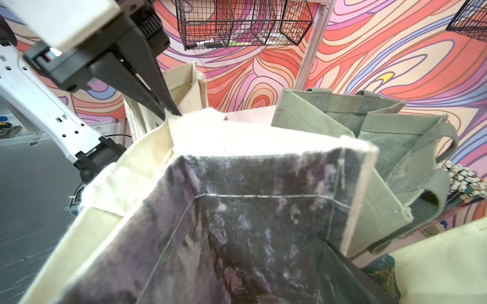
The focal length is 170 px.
Along the tool's pointing axis, how far past the tip is the grey-green bag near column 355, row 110, in m? Digits only. 0.267
Which way should I jog the tool to line it up with the grey-green bag, left or right? right
Based on the wrist camera, what up or down move of the end effector aligns it with the grey-green bag, in m? Digits only. Positive means up. 0.008
